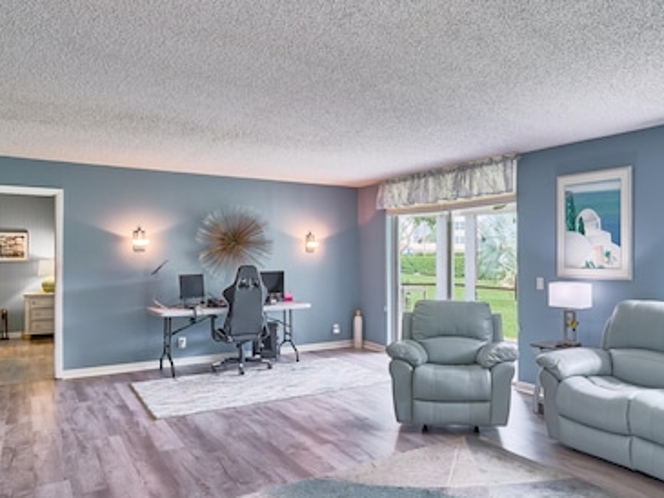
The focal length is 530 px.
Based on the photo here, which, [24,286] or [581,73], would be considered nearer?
[581,73]

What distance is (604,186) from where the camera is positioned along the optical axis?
14.7ft

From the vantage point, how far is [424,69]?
2.96m

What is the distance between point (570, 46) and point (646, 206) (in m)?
2.24

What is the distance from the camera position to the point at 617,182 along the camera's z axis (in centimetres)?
439

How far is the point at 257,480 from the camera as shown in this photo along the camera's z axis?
10.6 feet

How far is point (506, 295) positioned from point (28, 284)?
7.79 m

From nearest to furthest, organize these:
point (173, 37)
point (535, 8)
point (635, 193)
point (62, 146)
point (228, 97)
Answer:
1. point (535, 8)
2. point (173, 37)
3. point (228, 97)
4. point (635, 193)
5. point (62, 146)

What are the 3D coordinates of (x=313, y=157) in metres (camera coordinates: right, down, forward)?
(-0.18, -0.97, 5.58)

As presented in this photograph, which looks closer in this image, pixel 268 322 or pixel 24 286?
pixel 268 322

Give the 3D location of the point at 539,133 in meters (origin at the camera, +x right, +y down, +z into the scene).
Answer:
(1.78, -0.99, 4.43)

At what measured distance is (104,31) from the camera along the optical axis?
2.55 metres

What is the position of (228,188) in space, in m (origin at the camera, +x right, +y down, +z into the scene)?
(-1.33, -0.80, 6.93)

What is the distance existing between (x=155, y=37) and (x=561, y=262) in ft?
13.0

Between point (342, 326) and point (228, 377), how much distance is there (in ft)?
7.65

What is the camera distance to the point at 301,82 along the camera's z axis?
10.5 ft

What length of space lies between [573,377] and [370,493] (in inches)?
67.2

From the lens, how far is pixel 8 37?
2641 mm

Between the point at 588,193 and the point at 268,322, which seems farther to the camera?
the point at 268,322

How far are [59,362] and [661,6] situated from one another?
246 inches

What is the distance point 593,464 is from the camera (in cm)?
336

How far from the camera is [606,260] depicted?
4489mm

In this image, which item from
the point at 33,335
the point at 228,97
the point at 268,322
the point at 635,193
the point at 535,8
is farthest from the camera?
the point at 33,335
